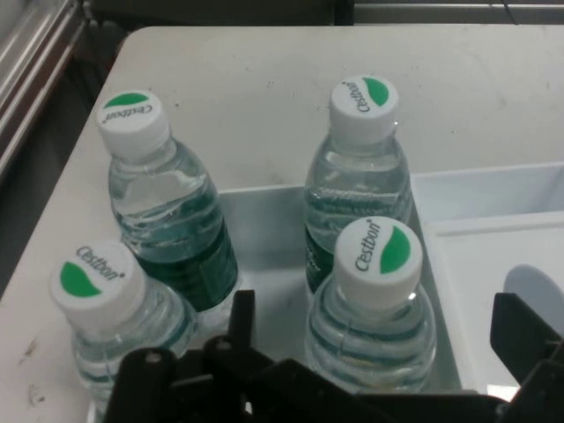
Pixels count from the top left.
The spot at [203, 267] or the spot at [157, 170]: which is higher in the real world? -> The spot at [157, 170]
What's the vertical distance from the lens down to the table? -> 35.0cm
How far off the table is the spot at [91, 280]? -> 18.7cm
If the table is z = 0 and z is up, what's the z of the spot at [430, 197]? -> 6.2cm
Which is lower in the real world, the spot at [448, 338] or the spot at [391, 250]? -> The spot at [448, 338]
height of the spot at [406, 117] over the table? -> 0.0cm
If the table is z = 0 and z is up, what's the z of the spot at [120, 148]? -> 17.5cm
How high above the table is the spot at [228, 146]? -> 0.0cm
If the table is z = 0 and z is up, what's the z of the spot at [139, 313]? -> 16.6cm
